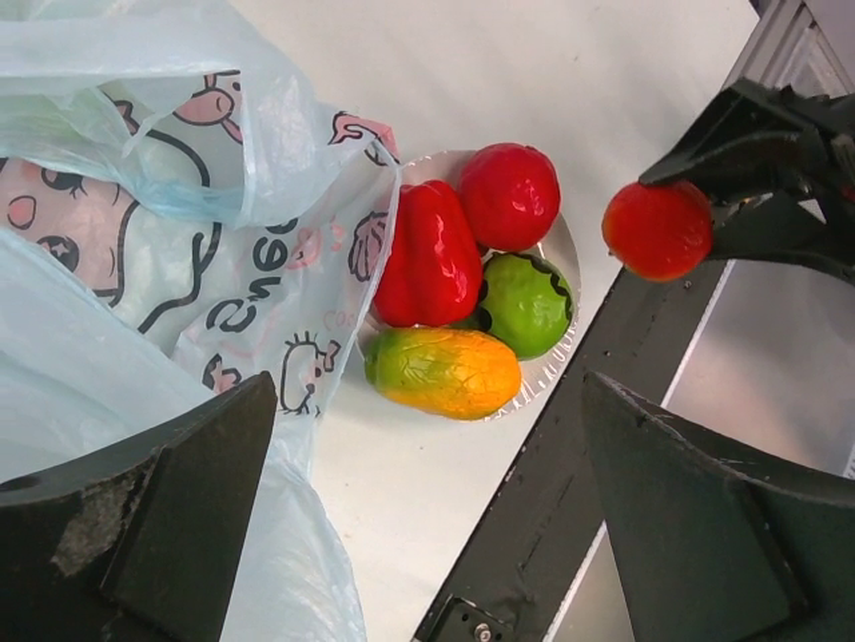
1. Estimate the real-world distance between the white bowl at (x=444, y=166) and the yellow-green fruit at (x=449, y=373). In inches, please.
6.3 inches
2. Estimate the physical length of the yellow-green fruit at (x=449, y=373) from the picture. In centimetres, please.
10.8 centimetres
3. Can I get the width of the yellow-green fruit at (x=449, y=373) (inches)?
2.2 inches
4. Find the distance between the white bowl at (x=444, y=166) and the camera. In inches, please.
15.3 inches
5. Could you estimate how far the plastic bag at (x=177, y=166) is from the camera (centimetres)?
34.3 centimetres
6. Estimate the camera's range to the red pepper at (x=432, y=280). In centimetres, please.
32.7 centimetres
